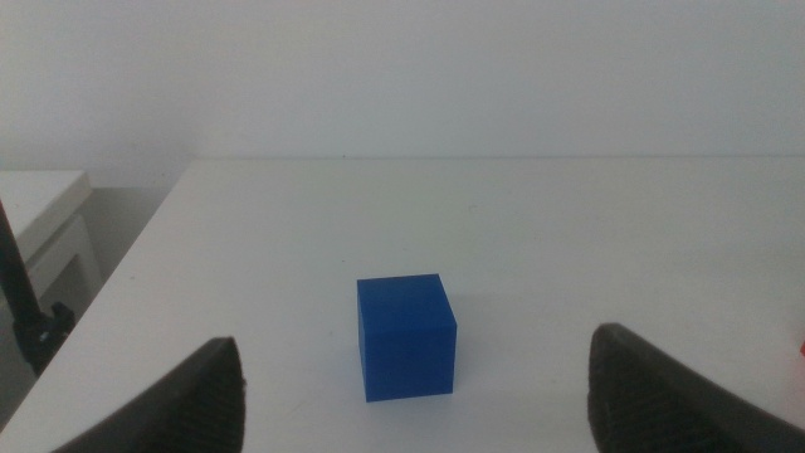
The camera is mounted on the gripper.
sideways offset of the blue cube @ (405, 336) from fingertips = Left: 0.2 cm.
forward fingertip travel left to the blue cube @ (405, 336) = 16.6 cm.
